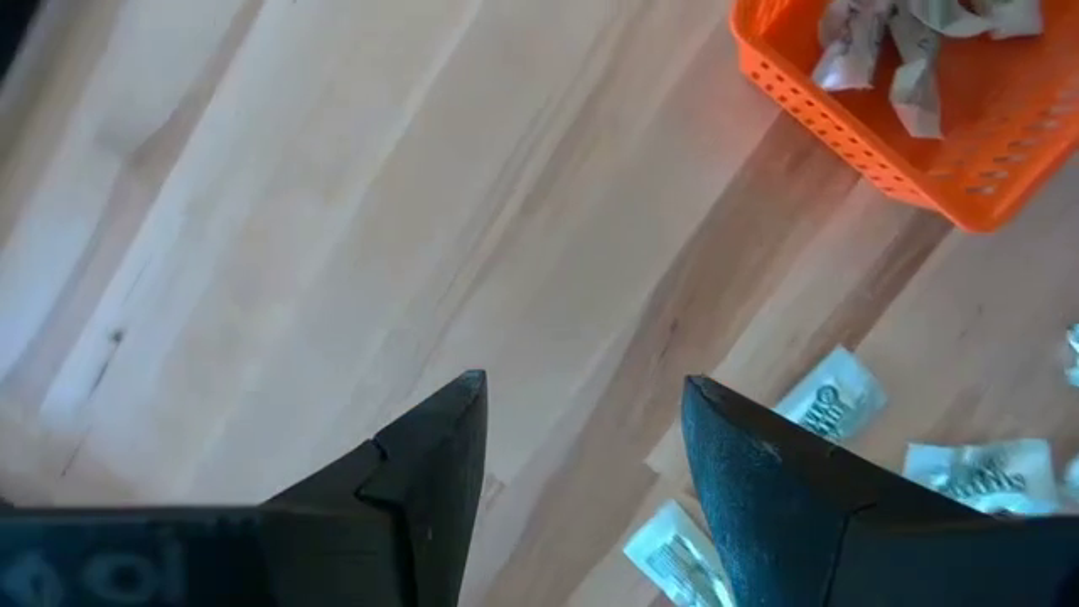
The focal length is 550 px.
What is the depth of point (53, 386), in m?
0.283
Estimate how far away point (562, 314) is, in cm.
25.3
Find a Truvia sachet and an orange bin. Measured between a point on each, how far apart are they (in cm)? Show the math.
Truvia sachet: pixel (837, 398), depth ≈ 24.1 cm
Orange bin: pixel (968, 176), depth ≈ 20.2 cm
Difference across the image ≈ 9.4 cm
Depth difference = 24.1 - 20.2 = 3.9 cm
Straight-line distance = √(difference across the image² + depth difference²) = √(9.4² + 3.9²) = 10.2 cm
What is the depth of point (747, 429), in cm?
8.3
